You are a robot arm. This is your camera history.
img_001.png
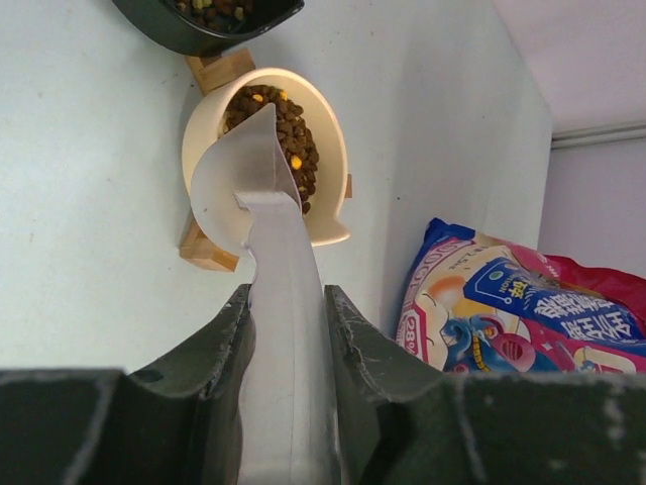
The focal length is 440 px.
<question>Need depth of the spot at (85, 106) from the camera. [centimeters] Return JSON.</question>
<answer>{"estimate_cm": 25.0}</answer>
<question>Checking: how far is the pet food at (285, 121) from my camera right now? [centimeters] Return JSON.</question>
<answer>{"estimate_cm": 31.7}</answer>
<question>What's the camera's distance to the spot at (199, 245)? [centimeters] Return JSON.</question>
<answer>{"estimate_cm": 28.3}</answer>
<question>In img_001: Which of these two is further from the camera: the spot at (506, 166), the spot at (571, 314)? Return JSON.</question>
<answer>{"estimate": "spot at (506, 166)"}</answer>
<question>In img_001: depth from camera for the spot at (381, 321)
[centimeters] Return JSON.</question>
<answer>{"estimate_cm": 47.9}</answer>
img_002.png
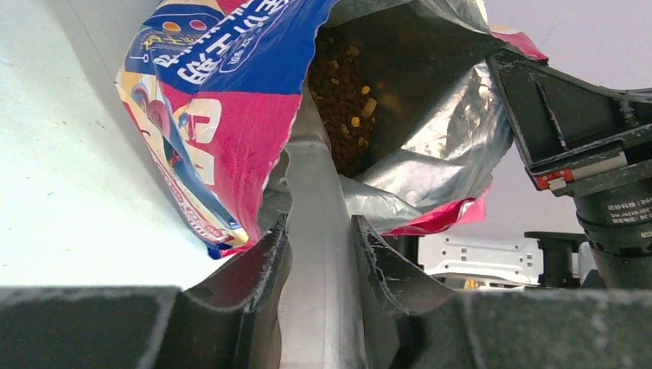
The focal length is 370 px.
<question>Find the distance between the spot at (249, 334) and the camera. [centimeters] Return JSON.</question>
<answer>{"estimate_cm": 6.1}</answer>
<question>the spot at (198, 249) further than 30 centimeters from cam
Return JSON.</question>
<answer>{"estimate": true}</answer>
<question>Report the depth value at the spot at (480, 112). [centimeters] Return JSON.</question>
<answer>{"estimate_cm": 25.3}</answer>
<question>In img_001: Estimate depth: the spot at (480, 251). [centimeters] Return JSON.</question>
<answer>{"estimate_cm": 43.7}</answer>
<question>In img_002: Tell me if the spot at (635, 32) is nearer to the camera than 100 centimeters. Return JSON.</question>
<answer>{"estimate": true}</answer>
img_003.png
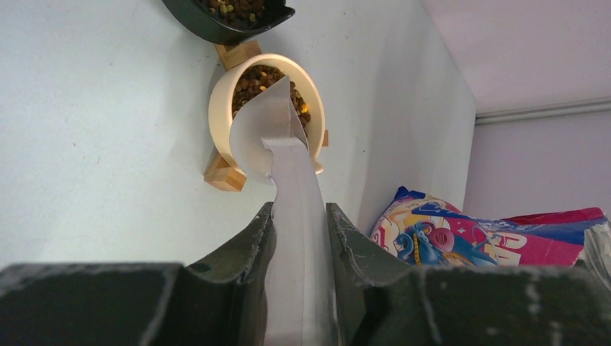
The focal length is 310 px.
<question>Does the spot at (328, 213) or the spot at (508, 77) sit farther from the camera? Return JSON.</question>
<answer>{"estimate": "spot at (508, 77)"}</answer>
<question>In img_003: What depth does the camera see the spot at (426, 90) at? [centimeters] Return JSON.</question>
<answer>{"estimate_cm": 67.6}</answer>
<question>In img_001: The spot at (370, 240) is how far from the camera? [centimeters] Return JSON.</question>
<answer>{"estimate_cm": 46.2}</answer>
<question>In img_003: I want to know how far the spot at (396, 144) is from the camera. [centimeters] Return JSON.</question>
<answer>{"estimate_cm": 58.0}</answer>
